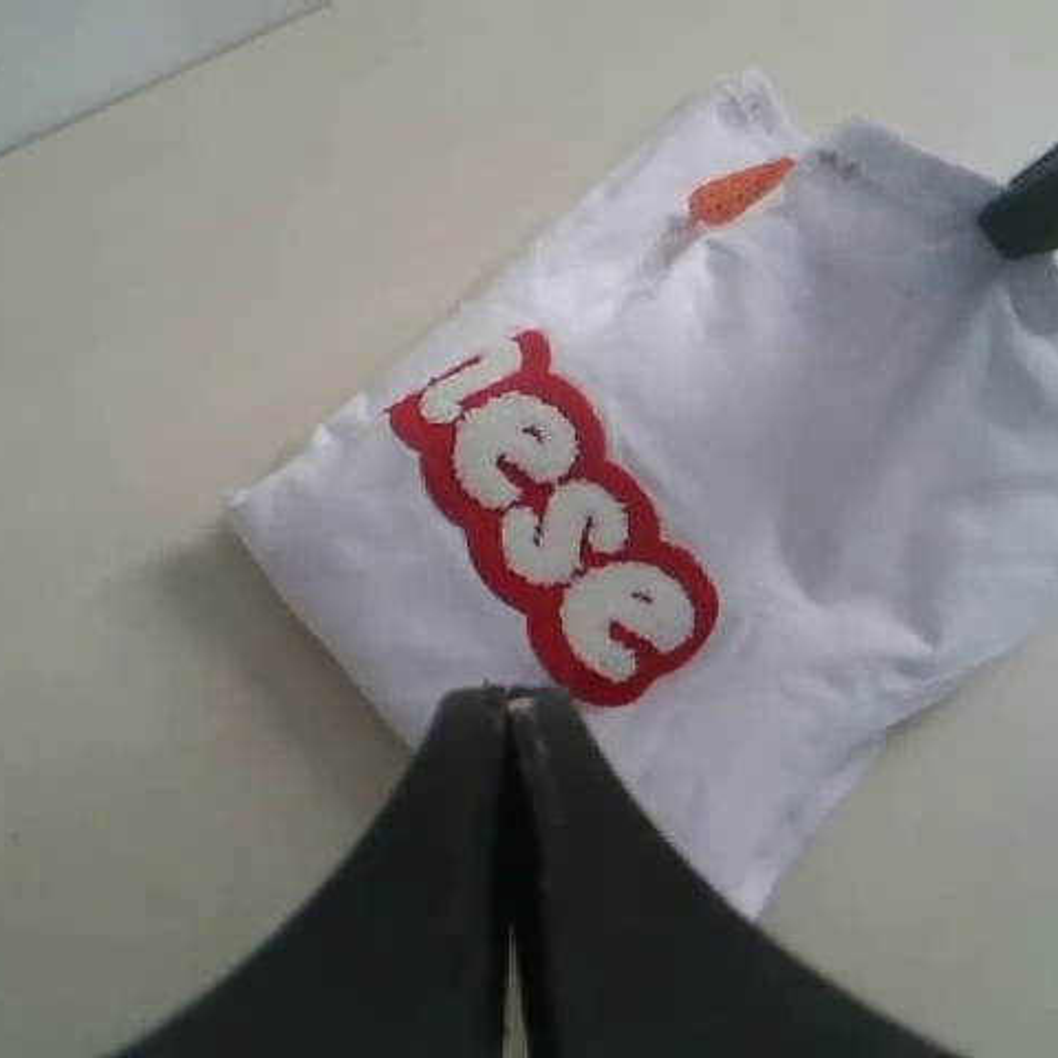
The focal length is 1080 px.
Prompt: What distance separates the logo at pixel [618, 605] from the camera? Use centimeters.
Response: Its depth is about 38.2 cm.

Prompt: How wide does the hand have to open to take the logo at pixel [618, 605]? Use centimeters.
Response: That'd be about 6.8 cm.

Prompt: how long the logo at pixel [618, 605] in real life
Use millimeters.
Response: My estimate is 139 mm.

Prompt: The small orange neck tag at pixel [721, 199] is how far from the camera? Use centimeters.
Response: The camera is 48.1 cm from the small orange neck tag at pixel [721, 199].

